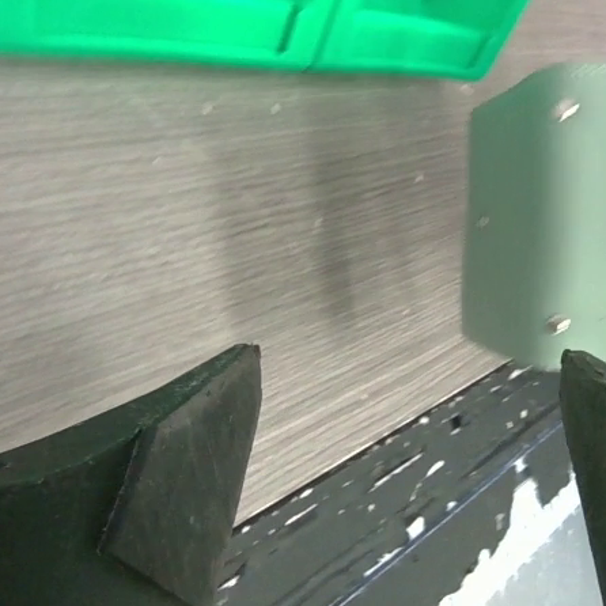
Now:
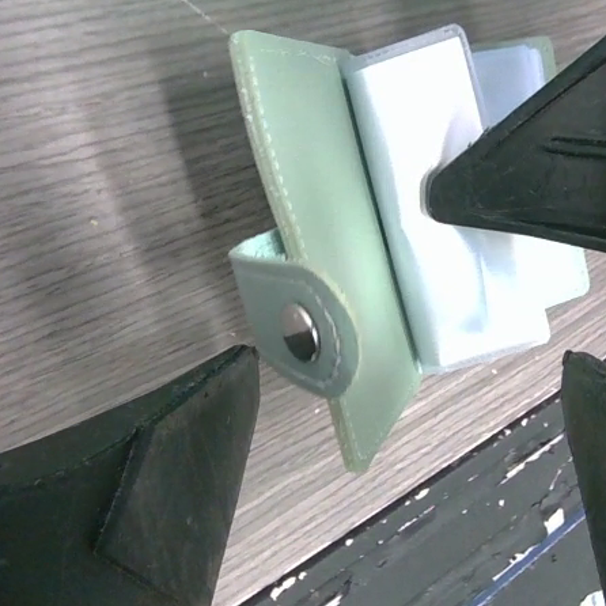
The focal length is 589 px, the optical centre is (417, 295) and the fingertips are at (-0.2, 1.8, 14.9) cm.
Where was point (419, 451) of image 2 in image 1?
[304, 456]
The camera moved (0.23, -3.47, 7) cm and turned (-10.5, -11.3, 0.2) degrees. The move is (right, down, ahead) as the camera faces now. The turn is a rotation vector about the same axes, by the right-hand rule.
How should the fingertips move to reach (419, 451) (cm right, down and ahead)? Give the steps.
In image 1: (304, 456)
Lens distortion: small
Corrected for the turn = (304, 456) rotated by (10.5, 11.3, -0.2) degrees = (424, 342)
Shift in y = 342 − 451 = -109 px
Pixels from centre = 342 − 295 = 47 px
Depth = (focal length × move down − pixels from centre × move ahead) ÷ shift = (589 × (-3.47) − 47 × 7) ÷ (-109) = (-2043.83 − 329) ÷ (-109) = -2372.83 ÷ (-109) = 21.8 cm
Right of the camera = (x − centre x) × depth ÷ focal length = (419 − 417) × 21.8 ÷ 589 = 0.1 cm
Down from the camera = (y − centre y) × depth ÷ focal length = (451 − 295) × 21.8 ÷ 589 = 5.8 cm
Offset = (right, down, depth) − fingertips = (0.1, 5.8, 21.8) − (-0.2, 1.8, 14.9) = (0.3, 4.0, 6.9) cm
Between the fingers? no
